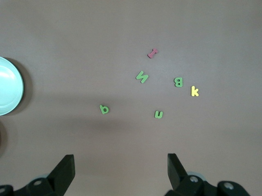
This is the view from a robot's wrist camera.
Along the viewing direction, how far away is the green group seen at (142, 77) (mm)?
518 millimeters
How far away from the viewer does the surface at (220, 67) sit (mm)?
514 millimeters
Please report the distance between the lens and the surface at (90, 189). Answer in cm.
56.4 centimeters
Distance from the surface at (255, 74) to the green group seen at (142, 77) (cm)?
37.2 centimeters
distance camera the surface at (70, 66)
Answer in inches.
20.5 inches
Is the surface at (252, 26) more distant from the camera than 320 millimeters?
yes
